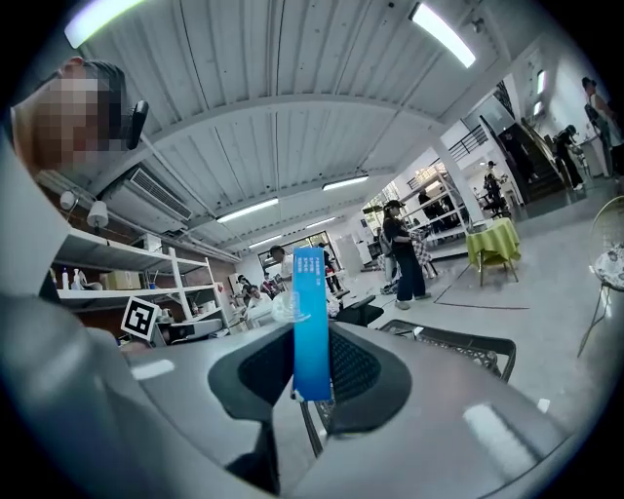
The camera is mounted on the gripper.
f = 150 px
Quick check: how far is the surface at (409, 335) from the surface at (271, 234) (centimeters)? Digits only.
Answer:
480.0
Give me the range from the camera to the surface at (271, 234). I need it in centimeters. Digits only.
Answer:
486.4
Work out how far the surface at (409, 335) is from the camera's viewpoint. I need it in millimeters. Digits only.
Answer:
486
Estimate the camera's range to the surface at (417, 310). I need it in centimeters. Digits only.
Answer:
170.7
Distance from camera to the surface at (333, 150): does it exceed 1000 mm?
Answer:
yes
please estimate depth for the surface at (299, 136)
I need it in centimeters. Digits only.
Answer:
183.3
